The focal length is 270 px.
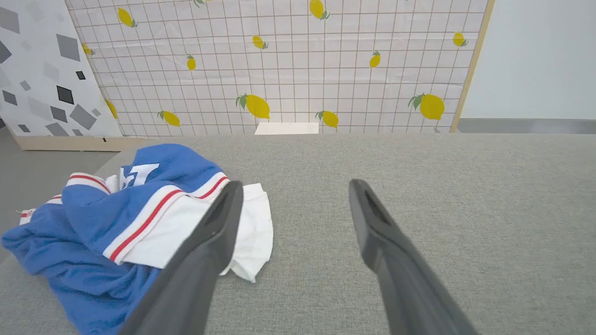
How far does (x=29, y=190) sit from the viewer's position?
36.89 inches

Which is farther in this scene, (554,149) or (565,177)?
(554,149)

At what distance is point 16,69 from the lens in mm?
917

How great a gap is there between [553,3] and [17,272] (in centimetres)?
145.3

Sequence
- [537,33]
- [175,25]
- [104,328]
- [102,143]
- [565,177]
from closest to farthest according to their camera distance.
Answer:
1. [104,328]
2. [565,177]
3. [175,25]
4. [537,33]
5. [102,143]

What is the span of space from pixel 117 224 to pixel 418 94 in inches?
35.84

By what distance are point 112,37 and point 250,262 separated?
0.969 m

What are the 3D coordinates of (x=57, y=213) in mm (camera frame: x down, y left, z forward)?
(42, 219, 230)

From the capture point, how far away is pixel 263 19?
791 millimetres

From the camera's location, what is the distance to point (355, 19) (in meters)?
0.779

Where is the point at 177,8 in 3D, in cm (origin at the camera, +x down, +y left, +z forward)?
(-47.6, 35.9, 78.2)

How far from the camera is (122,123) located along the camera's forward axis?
3.371 ft

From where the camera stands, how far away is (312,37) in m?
0.814

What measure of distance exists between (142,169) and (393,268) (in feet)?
0.932

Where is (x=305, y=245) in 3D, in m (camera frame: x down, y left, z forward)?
(0.074, -0.007, 0.258)

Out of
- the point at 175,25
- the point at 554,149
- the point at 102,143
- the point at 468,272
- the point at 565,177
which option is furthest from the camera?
the point at 102,143

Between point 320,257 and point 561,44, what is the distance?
126.0 centimetres

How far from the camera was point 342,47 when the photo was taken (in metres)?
0.824

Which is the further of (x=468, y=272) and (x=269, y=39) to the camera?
(x=269, y=39)

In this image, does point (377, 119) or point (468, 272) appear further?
point (377, 119)

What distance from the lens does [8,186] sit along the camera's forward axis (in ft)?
3.167

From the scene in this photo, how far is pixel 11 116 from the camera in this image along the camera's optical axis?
1045 millimetres

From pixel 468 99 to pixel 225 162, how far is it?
107.1cm
